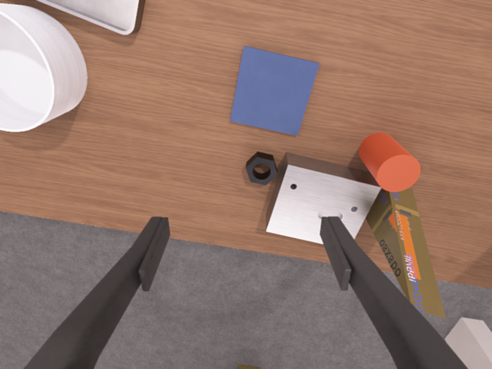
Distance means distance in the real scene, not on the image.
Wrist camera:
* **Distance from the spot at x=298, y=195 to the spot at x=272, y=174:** 45 millimetres
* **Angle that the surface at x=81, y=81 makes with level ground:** 89 deg
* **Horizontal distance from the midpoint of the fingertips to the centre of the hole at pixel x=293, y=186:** 115 millimetres
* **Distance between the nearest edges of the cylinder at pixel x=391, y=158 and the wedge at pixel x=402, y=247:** 30 millimetres
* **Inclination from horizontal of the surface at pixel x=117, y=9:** 0 deg
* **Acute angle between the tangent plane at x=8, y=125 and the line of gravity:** 1 deg
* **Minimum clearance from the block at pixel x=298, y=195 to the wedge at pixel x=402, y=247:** 19 millimetres
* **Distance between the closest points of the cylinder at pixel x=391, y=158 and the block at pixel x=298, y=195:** 10 millimetres
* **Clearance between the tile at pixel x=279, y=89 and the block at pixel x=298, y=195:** 27 millimetres
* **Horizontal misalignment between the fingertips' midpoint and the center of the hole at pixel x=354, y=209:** 189 millimetres
